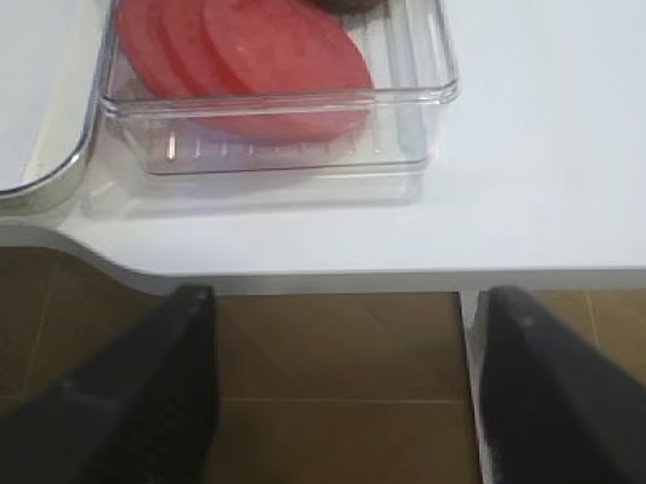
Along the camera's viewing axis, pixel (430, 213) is 31.3 centimeters out.
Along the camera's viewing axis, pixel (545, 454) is 9.1 centimeters out.
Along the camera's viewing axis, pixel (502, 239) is 30.6 centimeters out.
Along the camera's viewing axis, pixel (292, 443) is 106.7 centimeters out.
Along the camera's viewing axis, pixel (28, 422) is 8.0 centimeters out.
